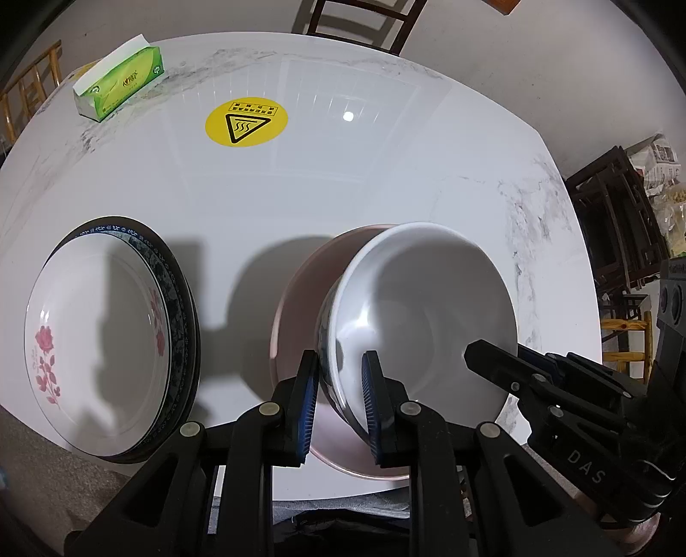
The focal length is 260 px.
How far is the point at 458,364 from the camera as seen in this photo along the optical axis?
0.15m

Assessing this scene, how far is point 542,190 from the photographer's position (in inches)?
15.00

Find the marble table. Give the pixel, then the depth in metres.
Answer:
(386, 171), 0.269 metres

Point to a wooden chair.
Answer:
(360,21)

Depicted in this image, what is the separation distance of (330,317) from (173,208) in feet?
0.67

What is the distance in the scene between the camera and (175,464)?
0.05 metres

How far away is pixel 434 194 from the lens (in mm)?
280

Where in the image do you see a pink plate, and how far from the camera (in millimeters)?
(299, 300), 136 millimeters

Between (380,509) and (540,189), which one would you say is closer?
(380,509)

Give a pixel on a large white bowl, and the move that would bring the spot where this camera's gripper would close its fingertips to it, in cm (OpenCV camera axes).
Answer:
(428, 317), offset (5.7, -1.8, 3.4)

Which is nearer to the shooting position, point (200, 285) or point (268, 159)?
point (200, 285)

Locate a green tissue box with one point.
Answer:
[120, 84]

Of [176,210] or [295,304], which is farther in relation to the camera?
[176,210]

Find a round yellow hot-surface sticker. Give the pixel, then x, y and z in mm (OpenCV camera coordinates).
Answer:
(246, 122), at (-108, -192, 241)

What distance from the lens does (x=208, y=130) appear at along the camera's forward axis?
0.742 ft

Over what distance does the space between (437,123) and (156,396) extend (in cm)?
46.7

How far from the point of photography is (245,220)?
8.44 inches

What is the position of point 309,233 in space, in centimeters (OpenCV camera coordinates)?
(-2.8, -5.1, 22.7)

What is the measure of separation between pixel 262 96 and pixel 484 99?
0.51 metres

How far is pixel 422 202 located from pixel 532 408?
0.24 m

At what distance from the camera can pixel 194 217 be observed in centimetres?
20.3

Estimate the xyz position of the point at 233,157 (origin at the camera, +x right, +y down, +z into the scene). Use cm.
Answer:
(-11.0, -13.6, 22.6)

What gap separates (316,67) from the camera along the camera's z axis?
300mm
